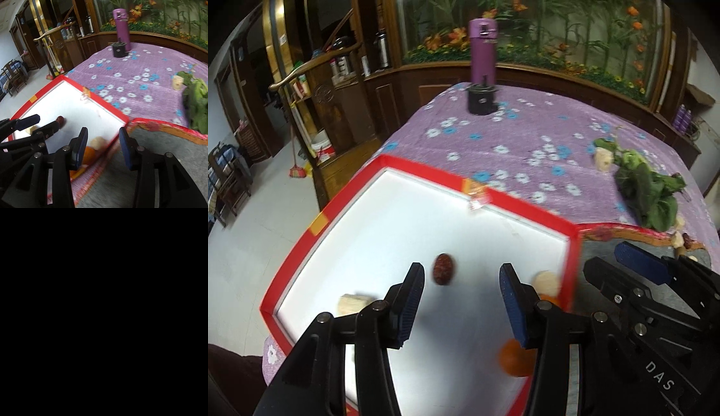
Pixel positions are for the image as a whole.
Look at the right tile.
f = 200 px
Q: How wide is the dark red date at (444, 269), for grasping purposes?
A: about 2.0 cm
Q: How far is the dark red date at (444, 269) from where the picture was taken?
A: about 16.4 cm
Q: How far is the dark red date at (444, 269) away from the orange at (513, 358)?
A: about 9.3 cm
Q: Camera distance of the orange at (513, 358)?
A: about 10.9 cm
